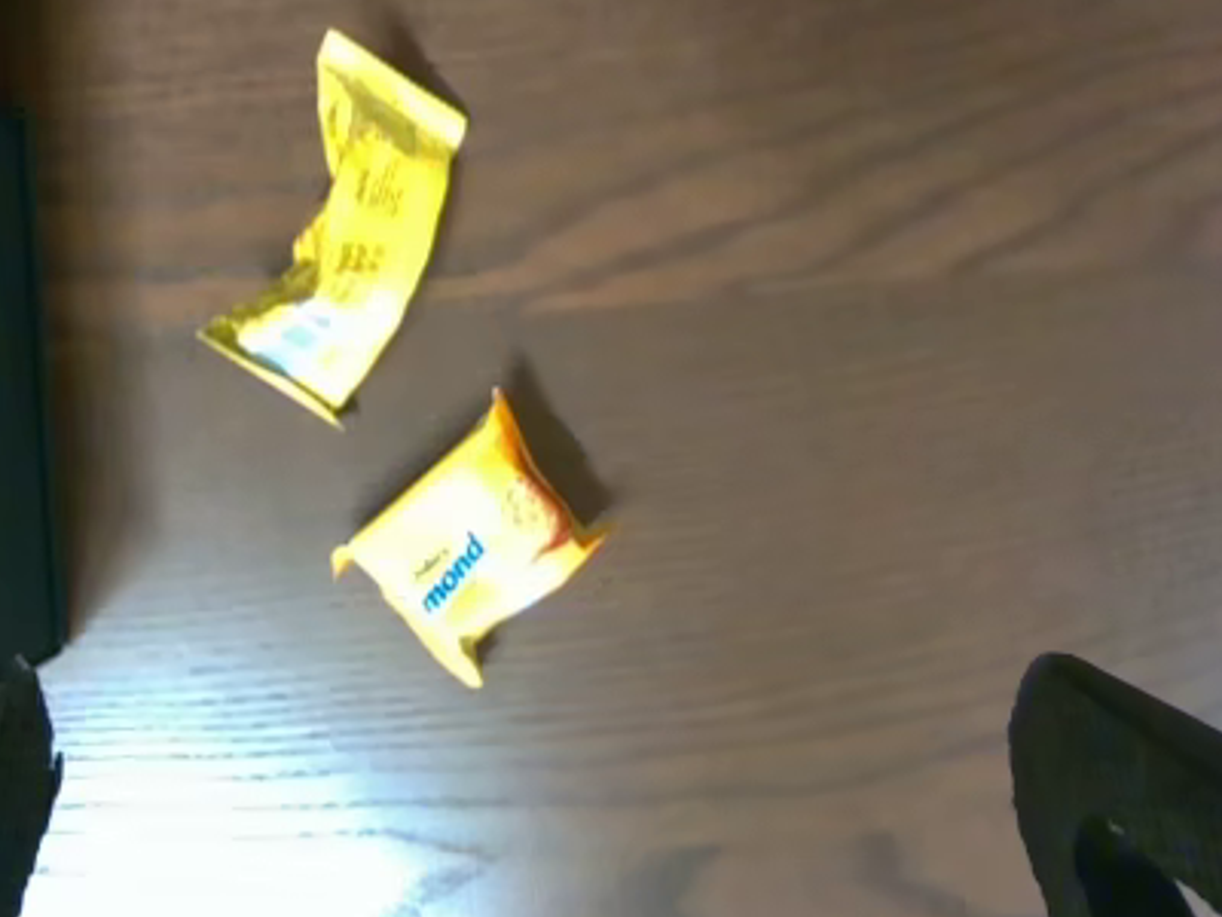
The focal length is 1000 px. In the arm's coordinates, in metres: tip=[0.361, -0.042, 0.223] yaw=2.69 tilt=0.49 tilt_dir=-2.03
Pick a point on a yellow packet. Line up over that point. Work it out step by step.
Yellow packet: pixel (303, 334)
Spot straight below the gripper: (517, 531)
Gap right in the picture ≈ -0.064 m
Gap up in the picture ≈ 0.059 m
Picture right, in the arm's axes = (cos(yaw), sin(yaw)) = (cos(2.69), sin(2.69)) = (-0.900, 0.436)
Picture up, in the arm's axes = (-sin(yaw), cos(yaw)) = (-0.436, -0.900)
Move = gap right × picture right + gap up × picture up = -0.064 × (-0.900, 0.436) + 0.059 × (-0.436, -0.900) = (0.032, -0.081) m
New position = tip + move = (0.361, -0.042) + (0.032, -0.081) = (0.393, -0.123) m
Distance to move = √(0.032² + (-0.081)²) = 0.087 m
Lined up before the move (within 0.02 m)? 0.087 ≥ 0.02, so no
